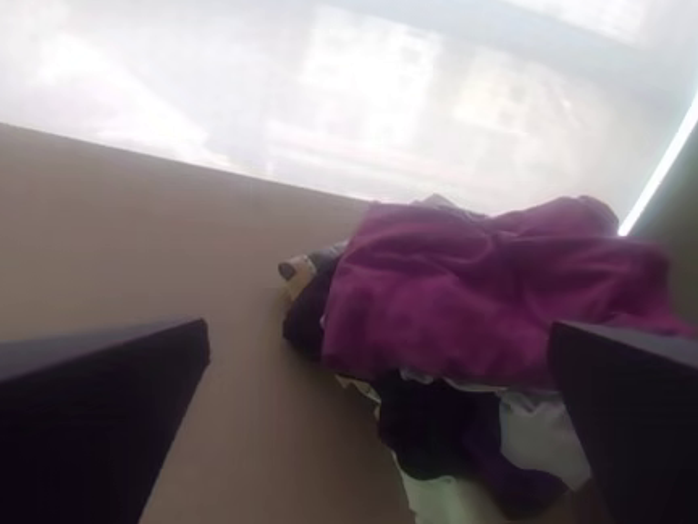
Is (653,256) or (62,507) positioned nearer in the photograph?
(62,507)

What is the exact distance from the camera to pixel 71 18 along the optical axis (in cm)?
69.8

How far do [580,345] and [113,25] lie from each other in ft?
2.635

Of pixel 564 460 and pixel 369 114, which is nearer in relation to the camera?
pixel 564 460

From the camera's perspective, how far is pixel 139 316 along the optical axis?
461 millimetres

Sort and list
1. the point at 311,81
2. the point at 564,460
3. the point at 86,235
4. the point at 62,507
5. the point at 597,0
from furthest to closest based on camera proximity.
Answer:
the point at 311,81 > the point at 597,0 > the point at 86,235 > the point at 564,460 > the point at 62,507

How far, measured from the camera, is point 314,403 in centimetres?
44.3

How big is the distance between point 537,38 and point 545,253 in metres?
0.422

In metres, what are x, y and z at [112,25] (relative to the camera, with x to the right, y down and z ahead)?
(-0.352, -0.333, 0.704)

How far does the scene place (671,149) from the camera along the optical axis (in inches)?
30.46

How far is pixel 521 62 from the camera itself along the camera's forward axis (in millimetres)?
704

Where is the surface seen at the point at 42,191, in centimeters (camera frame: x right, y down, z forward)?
(-33.0, -6.6, 52.9)

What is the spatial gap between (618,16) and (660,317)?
480mm

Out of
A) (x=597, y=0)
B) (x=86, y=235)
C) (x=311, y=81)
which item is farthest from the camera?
(x=311, y=81)

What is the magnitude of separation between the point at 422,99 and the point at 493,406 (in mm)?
510

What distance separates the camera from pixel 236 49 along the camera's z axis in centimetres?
72.6

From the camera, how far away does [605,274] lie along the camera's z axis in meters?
0.378

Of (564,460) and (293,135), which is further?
(293,135)

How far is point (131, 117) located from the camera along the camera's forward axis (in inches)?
32.05

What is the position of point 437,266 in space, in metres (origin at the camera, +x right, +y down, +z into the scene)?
(0.064, 0.003, 0.404)

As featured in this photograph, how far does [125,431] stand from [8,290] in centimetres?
45.3

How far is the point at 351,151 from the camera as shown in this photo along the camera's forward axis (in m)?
0.831

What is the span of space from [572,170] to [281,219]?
1.624 ft
